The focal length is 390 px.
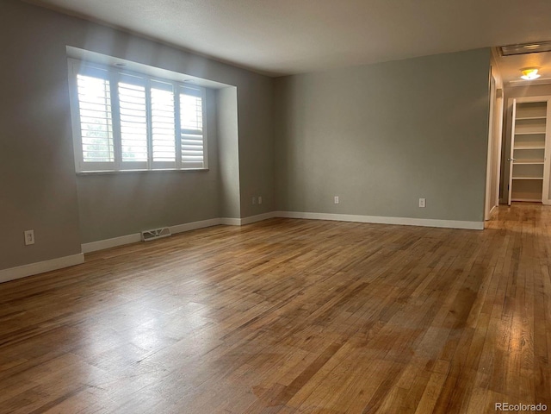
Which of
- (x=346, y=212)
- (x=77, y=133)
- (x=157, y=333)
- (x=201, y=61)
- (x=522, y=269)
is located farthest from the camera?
(x=346, y=212)

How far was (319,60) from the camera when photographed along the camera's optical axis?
567 centimetres

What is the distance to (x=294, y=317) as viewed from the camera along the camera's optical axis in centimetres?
243

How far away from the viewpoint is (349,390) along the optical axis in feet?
5.39

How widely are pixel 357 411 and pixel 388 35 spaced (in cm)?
422

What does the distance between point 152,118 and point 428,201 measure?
4.01m

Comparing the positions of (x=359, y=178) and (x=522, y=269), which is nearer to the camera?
(x=522, y=269)

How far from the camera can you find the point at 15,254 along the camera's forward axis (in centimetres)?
337

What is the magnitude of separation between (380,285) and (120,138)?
343cm

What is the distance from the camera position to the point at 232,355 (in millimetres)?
1955

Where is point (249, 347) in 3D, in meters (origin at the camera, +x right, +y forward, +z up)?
(-0.14, 2.05, -0.73)

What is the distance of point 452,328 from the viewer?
223 centimetres

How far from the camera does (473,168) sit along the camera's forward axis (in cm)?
534

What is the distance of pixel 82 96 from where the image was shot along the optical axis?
4.20 meters

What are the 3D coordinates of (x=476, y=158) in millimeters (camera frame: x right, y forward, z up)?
(2738, 5316, 662)

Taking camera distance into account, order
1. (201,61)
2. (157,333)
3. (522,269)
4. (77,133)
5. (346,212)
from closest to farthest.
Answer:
1. (157,333)
2. (522,269)
3. (77,133)
4. (201,61)
5. (346,212)

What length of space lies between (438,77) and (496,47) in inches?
29.6

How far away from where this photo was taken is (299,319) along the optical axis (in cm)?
240

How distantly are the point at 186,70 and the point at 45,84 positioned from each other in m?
1.88

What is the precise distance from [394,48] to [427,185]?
6.42 ft

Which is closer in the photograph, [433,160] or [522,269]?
[522,269]

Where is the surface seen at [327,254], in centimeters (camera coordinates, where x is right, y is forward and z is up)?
(54, 407, -50)

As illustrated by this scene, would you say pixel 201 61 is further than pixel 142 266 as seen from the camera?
Yes
